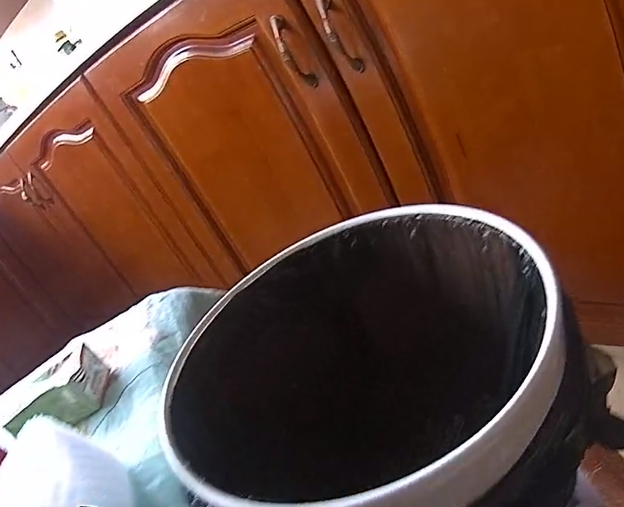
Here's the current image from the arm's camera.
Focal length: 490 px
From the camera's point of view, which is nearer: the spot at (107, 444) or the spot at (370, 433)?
spot at (107, 444)

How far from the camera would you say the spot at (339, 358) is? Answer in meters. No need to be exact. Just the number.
0.32

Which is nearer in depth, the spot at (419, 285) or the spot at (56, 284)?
spot at (419, 285)

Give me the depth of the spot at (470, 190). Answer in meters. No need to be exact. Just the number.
0.63

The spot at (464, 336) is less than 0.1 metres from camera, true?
Nope.

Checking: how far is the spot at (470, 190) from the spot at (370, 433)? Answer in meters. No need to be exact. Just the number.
0.41

